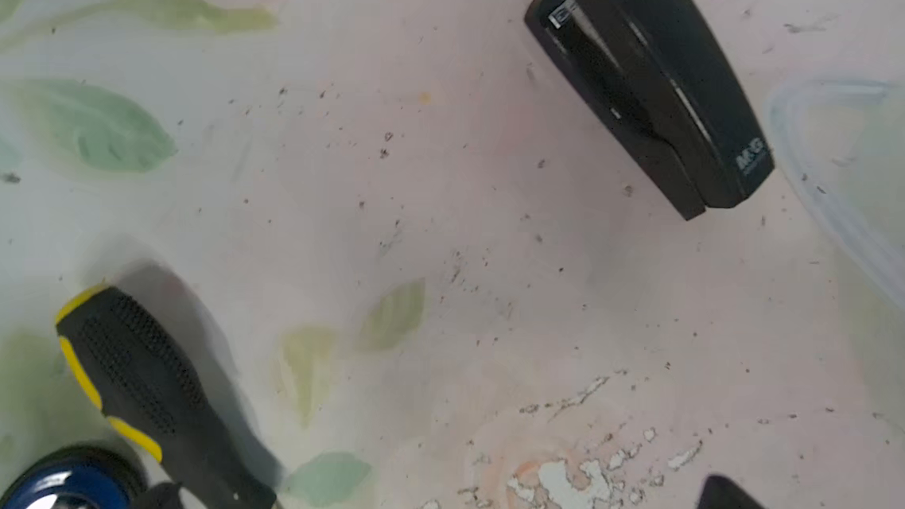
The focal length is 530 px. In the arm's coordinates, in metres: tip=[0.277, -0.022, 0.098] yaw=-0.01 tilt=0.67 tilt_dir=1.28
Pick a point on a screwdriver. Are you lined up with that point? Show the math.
Screwdriver: pixel (141, 382)
Going straight down, the gripper lands at: (377, 391)
Gap right in the picture ~ -0.069 m
Gap up in the picture ~ 0.008 m
Picture right, in the arm's axes = (cos(yaw), sin(yaw)) = (cos(-0.01), sin(-0.01)) = (1.000, -0.010)
Picture up, in the arm's axes = (-sin(yaw), cos(yaw)) = (0.010, 1.000)
Move = gap right * picture right + gap up * picture up = -0.069 * (1.000, -0.010) + 0.008 * (0.010, 1.000) = (-0.069, 0.009) m
Goal = tip + move = (0.277, -0.022) + (-0.069, 0.009) = (0.208, -0.013) m
Length of the move = sqrt((-0.069)**2 + 0.009**2) = 0.070 m
Lined up (within 0.02 m)? 0.070 >= 0.02, so no
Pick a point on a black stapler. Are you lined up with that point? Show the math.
Black stapler: pixel (618, 25)
Going straight down, the gripper lands at: (377, 391)
Gap right in the picture ~ 0.075 m
Gap up in the picture ~ 0.113 m
Picture right, in the arm's axes = (cos(yaw), sin(yaw)) = (cos(-0.01), sin(-0.01)) = (1.000, -0.010)
Picture up, in the arm's axes = (-sin(yaw), cos(yaw)) = (0.010, 1.000)
Move = gap right * picture right + gap up * picture up = 0.075 * (1.000, -0.010) + 0.113 * (0.010, 1.000) = (0.076, 0.112) m
Goal = tip + move = (0.277, -0.022) + (0.076, 0.112) = (0.353, 0.090) m
Length of the move = sqrt(0.076**2 + 0.112**2) = 0.135 m
Lined up (within 0.02 m)? 0.135 >= 0.02, so no
